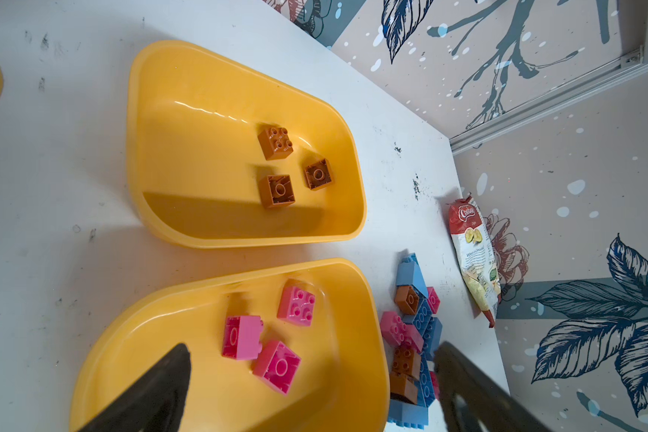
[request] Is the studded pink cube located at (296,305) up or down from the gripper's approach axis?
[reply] down
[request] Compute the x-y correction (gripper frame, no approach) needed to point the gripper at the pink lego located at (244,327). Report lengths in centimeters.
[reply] left: 5.6 cm / down: 8.8 cm
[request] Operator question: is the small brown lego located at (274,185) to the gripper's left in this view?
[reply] yes
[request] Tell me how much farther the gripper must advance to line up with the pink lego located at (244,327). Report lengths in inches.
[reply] around 3.3 in
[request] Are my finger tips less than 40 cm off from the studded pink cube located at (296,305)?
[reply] yes
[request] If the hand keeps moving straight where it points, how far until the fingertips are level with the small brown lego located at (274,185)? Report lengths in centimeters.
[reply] around 20.3 cm
